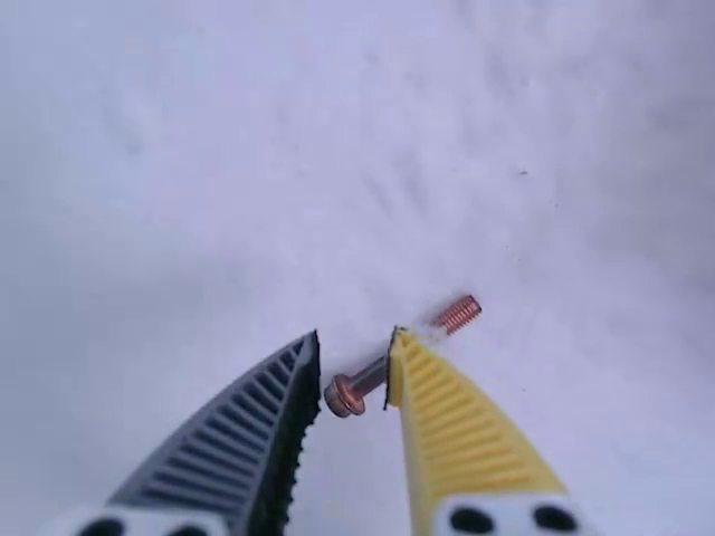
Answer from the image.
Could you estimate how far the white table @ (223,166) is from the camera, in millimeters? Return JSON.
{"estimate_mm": 192}

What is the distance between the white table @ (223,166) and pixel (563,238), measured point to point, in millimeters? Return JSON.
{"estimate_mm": 132}

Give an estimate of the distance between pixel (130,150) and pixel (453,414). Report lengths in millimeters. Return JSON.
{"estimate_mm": 159}

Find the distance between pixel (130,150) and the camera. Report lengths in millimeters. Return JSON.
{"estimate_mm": 192}

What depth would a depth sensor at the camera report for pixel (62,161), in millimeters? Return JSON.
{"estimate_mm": 195}

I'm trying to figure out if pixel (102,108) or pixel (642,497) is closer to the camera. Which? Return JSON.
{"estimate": "pixel (102,108)"}

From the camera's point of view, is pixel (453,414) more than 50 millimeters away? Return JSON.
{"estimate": true}

